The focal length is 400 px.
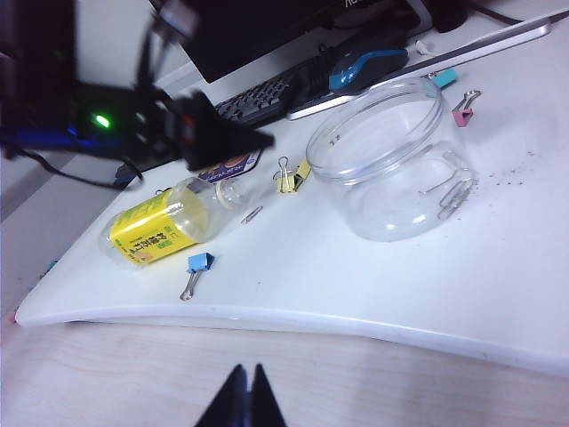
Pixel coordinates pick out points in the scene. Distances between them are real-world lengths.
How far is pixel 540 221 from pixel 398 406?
0.454 ft

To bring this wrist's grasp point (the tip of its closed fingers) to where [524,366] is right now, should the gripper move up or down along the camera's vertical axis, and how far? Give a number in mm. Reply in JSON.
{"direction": "down", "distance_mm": 34}

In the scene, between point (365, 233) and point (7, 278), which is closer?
point (365, 233)

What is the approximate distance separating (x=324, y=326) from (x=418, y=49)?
369 mm

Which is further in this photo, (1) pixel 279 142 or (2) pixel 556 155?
(1) pixel 279 142

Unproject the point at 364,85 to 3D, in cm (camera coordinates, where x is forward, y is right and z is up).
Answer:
(46.6, 8.5, 14.5)

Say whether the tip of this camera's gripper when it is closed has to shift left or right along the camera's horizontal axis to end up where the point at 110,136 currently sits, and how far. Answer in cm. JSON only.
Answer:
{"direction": "left", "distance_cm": 12.9}

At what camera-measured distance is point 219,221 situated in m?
0.412

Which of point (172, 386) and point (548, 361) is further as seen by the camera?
point (172, 386)

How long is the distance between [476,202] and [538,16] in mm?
254

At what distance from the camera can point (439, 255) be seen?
0.245 metres

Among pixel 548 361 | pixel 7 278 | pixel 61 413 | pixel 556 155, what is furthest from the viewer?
pixel 7 278

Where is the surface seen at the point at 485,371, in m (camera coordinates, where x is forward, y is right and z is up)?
(0.240, 0.116, -0.094)

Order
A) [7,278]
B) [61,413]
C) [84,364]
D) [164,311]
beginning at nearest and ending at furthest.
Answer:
1. [164,311]
2. [61,413]
3. [84,364]
4. [7,278]

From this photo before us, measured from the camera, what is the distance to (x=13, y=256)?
0.795 m

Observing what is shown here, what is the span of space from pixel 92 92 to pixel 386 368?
0.291m

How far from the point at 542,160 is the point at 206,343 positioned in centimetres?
32.5

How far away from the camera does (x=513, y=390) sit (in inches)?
8.82

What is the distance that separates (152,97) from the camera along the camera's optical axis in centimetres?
31.9

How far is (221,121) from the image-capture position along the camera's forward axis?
328mm

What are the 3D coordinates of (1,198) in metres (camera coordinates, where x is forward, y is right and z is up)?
(0.795, -0.565, 0.026)

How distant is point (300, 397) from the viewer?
0.977 feet

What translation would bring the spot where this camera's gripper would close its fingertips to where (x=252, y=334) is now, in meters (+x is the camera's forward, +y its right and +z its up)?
(0.278, -0.025, -0.076)

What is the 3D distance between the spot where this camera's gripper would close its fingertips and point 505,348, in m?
0.145

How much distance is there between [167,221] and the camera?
40.3 centimetres

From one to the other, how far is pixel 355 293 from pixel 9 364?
60.6 cm

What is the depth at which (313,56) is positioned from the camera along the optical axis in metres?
0.636
